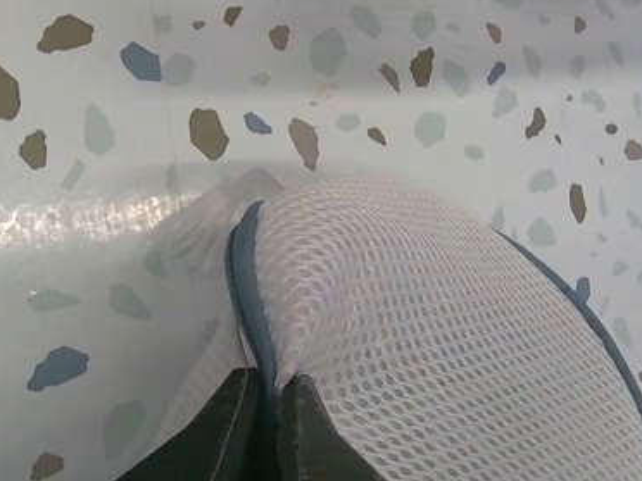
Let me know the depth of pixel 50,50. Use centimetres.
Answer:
approx. 21.9 cm
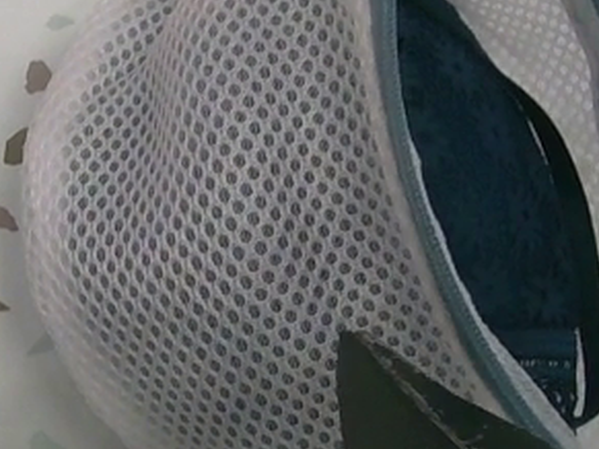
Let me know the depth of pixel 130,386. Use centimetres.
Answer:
approx. 19.3 cm
